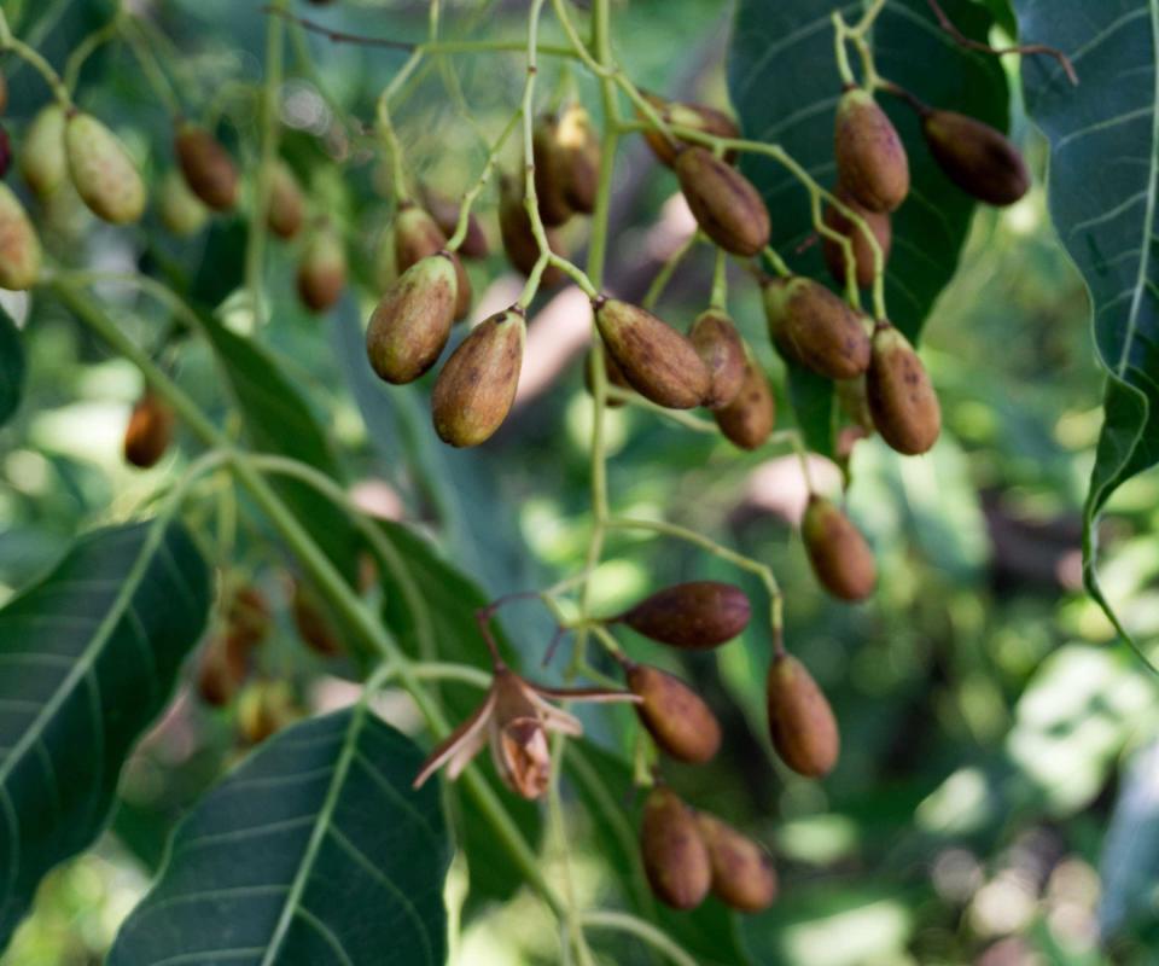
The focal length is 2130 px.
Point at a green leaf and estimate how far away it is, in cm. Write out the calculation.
Location: (454, 639)
Edge pixels: (403, 527), (508, 896)
Apparent span = √((508 - 403)² + (896 - 527)²) = 384 px
Physical span ≈ 6.5 cm
Distance = focal length · physical span / apparent span = 2130 · 6.5 / 384 = 36.1 cm
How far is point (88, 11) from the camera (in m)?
0.40
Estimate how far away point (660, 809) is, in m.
0.31
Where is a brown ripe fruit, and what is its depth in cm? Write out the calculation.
Location: (479, 380)
Edge pixels: (449, 443), (514, 307)
Apparent span = √((514 - 449)² + (443 - 307)²) = 151 px
Physical span ≈ 1.9 cm
Distance = focal length · physical span / apparent span = 2130 · 1.9 / 151 = 26.8 cm
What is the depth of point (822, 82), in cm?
30.6
